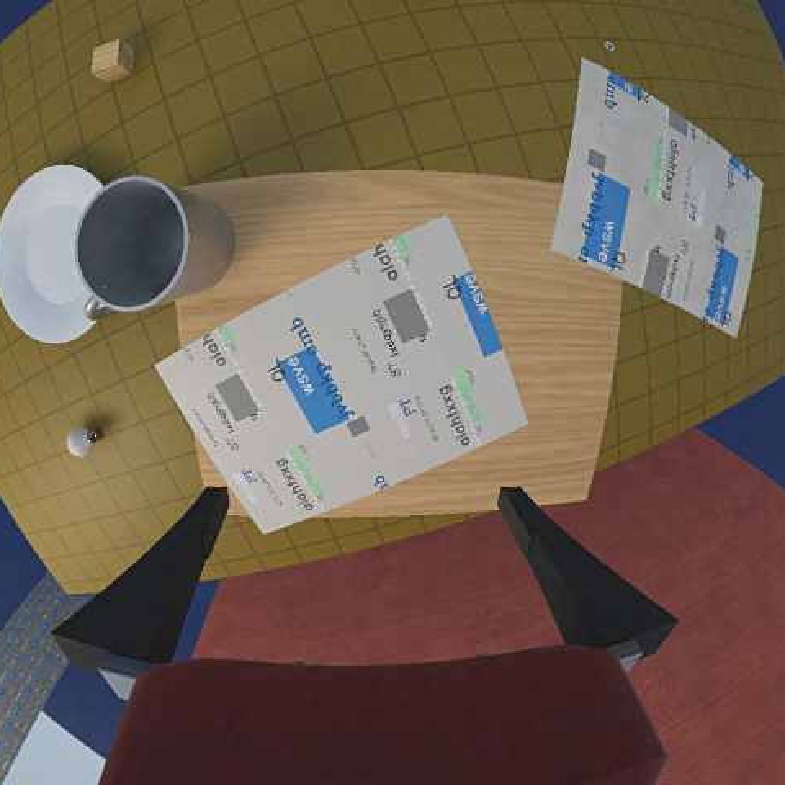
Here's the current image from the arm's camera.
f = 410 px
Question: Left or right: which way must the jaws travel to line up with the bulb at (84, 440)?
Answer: left

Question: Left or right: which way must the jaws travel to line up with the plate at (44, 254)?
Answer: left

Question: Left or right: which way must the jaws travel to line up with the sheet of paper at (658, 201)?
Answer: right

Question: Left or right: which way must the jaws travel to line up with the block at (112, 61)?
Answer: left

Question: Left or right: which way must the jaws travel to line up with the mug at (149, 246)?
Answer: left

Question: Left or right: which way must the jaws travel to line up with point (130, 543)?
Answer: left

